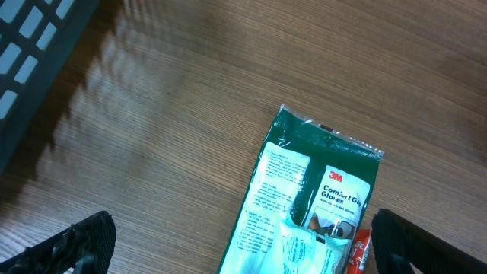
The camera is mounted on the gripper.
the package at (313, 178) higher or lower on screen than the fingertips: higher
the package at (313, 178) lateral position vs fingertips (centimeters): right: 7.6
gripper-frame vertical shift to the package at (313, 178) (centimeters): down: 8.6
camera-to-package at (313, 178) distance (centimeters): 26.9
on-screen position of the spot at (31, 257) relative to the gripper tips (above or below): below
